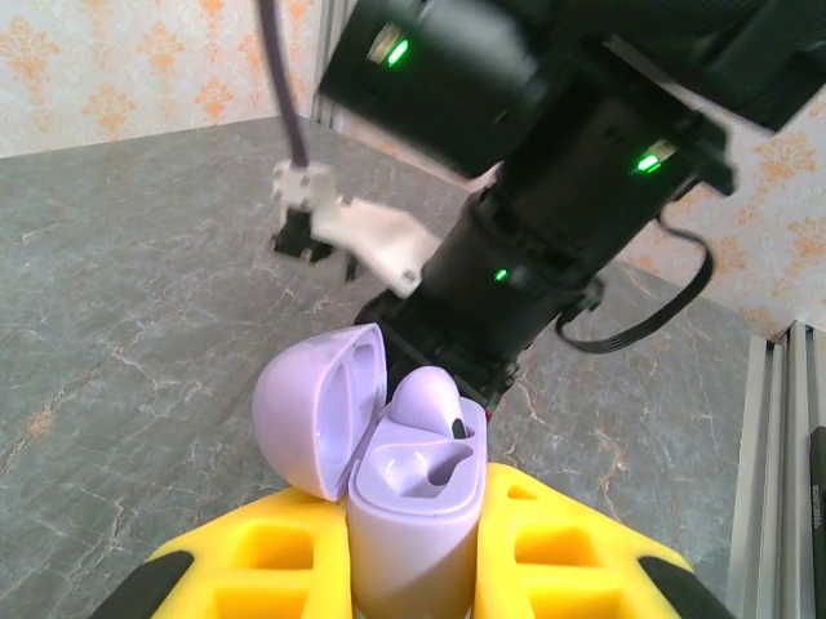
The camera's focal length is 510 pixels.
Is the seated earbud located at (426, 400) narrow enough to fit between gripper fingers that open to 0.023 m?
yes

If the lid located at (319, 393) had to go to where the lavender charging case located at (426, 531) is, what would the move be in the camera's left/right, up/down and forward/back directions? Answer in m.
right: 0.015 m, down: 0.017 m and back: 0.004 m

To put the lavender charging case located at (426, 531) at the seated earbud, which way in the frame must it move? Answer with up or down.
up

